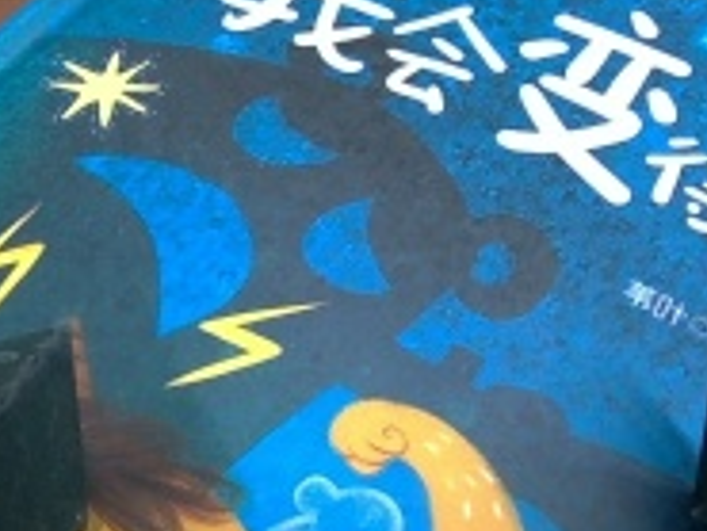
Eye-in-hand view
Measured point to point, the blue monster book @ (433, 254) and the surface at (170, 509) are 2.0 inches apart.
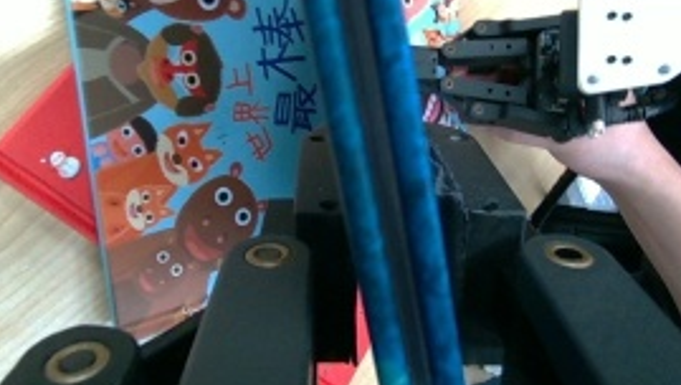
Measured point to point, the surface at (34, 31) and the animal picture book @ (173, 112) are 2.7 inches apart.
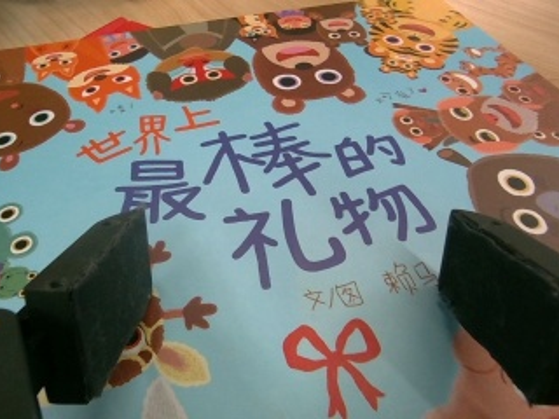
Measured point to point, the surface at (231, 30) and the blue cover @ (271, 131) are 3.1 inches apart.
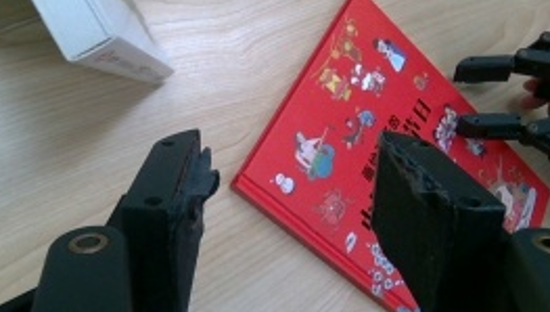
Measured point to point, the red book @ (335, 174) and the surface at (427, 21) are 6.7 inches apart.
